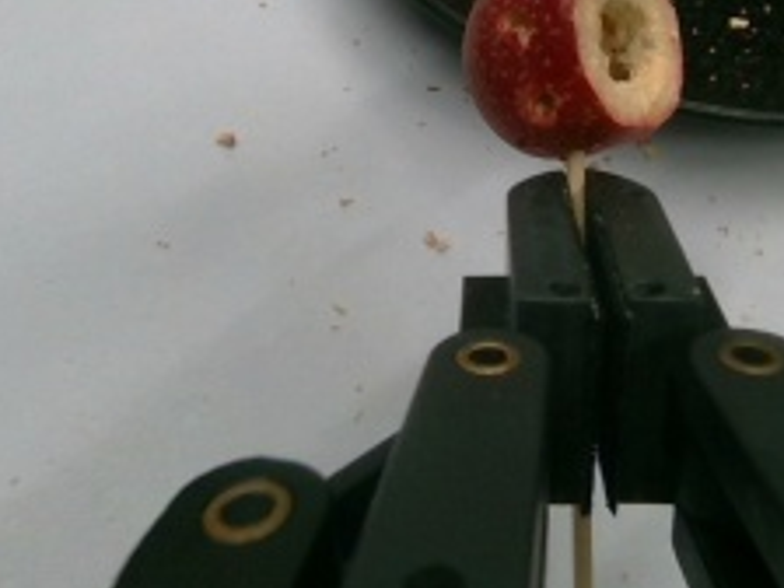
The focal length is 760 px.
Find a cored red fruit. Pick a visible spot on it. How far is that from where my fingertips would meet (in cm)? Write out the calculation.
Where the fingertips would meet: at (562, 243), depth ≈ 11.4 cm
Cored red fruit: at (568, 40), depth ≈ 7.8 cm
Forward = object depth − fingertip depth = 7.8 − 11.4 = -3.6 cm
Right of the fingertips ≈ -0.2 cm
Down from the fingertips ≈ -2.3 cm
Straight-line distance = √(forward² + right² + down²) = √((-3.6)² + (-0.2)² + (-2.3)²) = 4.3 cm
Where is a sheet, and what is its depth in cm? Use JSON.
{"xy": [19, 208], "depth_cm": 15.8}
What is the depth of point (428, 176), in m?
0.173
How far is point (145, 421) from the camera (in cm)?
13.4
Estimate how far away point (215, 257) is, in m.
0.155
